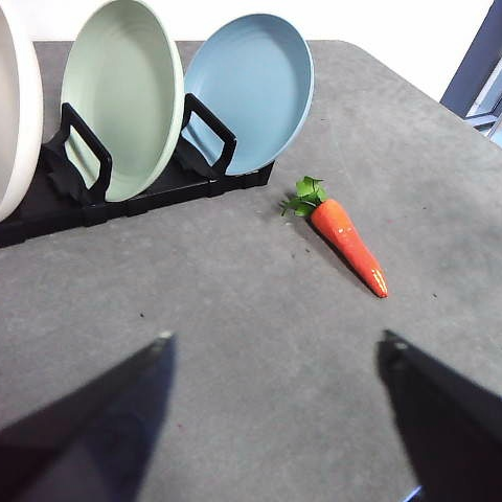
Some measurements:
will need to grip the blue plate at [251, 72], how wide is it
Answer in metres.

0.141 metres.

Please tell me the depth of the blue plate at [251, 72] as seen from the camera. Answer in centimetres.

59.3 centimetres.

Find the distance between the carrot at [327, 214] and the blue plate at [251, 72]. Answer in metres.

0.203 metres.

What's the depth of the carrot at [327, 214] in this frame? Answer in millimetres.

568 millimetres.

